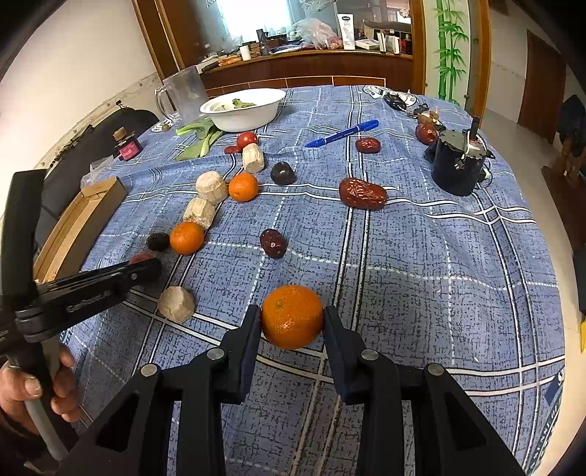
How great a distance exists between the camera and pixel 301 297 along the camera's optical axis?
0.11 metres

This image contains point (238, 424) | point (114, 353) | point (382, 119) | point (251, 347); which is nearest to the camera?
point (251, 347)

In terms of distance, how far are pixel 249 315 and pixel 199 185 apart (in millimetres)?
175

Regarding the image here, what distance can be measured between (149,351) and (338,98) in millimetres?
512

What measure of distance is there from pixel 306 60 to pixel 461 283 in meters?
0.92

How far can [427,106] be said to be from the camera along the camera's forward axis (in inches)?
12.64

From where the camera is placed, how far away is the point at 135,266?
157mm

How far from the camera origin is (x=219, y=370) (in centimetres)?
6.9

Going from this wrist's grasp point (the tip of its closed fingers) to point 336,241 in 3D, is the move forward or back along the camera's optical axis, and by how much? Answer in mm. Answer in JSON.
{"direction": "forward", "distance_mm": 54}

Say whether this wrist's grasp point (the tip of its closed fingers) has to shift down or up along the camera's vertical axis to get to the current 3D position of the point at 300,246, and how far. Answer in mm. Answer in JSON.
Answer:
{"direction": "up", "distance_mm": 41}

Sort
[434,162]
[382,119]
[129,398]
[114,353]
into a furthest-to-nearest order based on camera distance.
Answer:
1. [382,119]
2. [434,162]
3. [114,353]
4. [129,398]

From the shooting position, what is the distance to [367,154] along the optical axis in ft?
0.81

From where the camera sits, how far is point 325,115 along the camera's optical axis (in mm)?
331

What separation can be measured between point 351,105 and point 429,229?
0.32 meters

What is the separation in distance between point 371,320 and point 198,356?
11.2 centimetres

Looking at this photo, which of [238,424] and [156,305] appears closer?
[238,424]

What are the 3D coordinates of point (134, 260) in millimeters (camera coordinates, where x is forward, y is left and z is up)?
(176, 146, -8)

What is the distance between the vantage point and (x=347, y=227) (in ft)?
0.62

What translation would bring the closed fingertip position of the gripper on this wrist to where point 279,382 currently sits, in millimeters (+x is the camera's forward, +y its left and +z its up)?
(-3, 7, -46)

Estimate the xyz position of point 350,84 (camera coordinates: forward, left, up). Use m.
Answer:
(0.659, -0.233, 0.644)

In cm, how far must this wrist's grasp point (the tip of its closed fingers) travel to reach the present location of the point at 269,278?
4.9

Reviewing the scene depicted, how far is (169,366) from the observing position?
141mm

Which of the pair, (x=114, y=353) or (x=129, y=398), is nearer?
(x=129, y=398)

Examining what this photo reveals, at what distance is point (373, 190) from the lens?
18.2 cm

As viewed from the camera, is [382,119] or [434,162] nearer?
[434,162]

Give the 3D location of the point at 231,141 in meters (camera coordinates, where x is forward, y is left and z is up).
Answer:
(0.330, 0.096, 0.182)

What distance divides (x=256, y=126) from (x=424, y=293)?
34.2 cm
